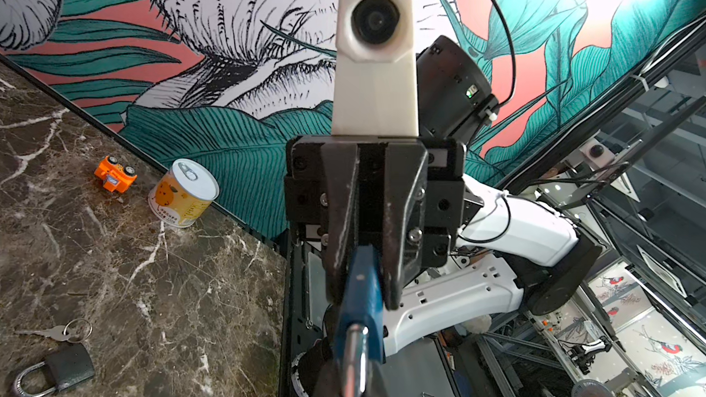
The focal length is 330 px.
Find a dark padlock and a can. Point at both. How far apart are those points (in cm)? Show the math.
Dark padlock: at (70, 367), depth ~ 28.4 cm
Can: at (186, 190), depth ~ 46.5 cm
Offset in the image plane ~ 14.1 cm
Depth offset = 46.5 - 28.4 = 18.1 cm
Straight-line distance = sqrt(offset in the image plane**2 + depth offset**2) = sqrt(14.1**2 + 18.1**2) = 22.9 cm
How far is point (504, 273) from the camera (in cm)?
41.6
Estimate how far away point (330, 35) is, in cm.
55.8
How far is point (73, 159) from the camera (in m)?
0.432
